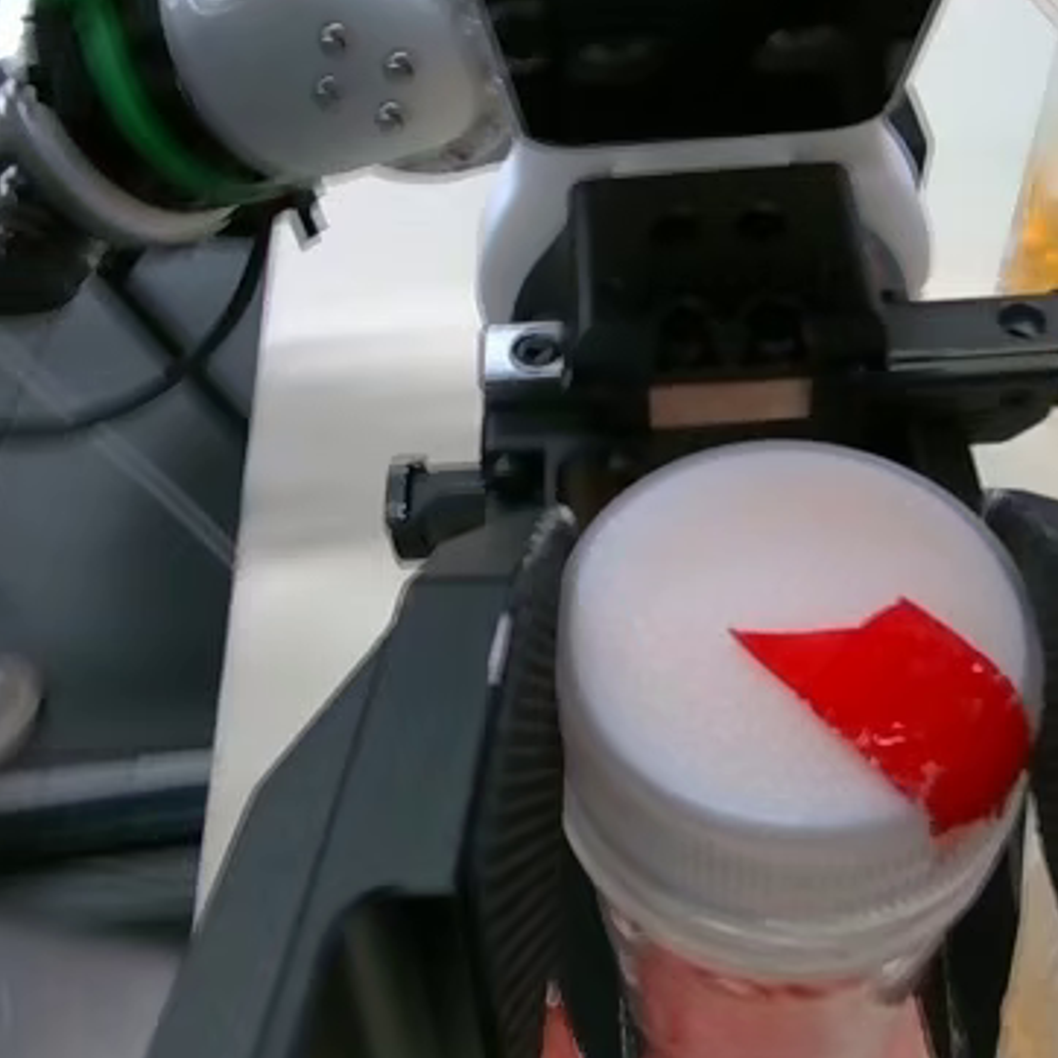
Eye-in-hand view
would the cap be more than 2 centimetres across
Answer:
yes
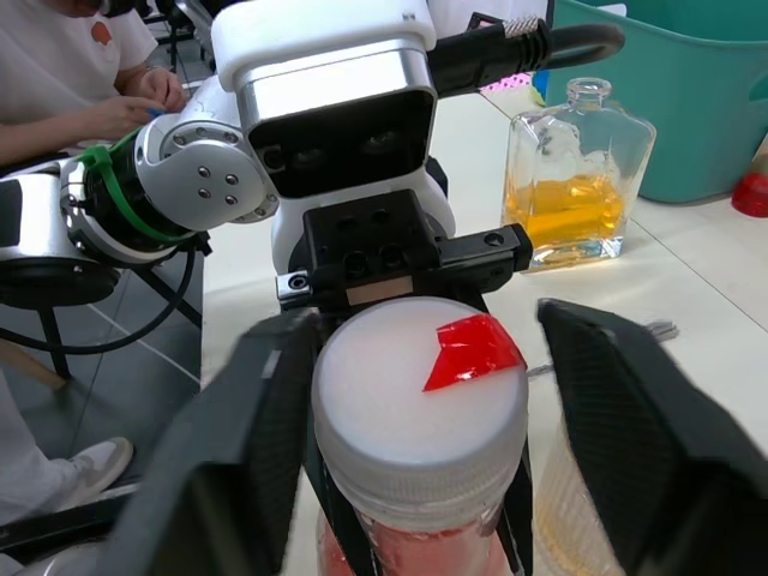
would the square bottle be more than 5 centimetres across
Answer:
yes
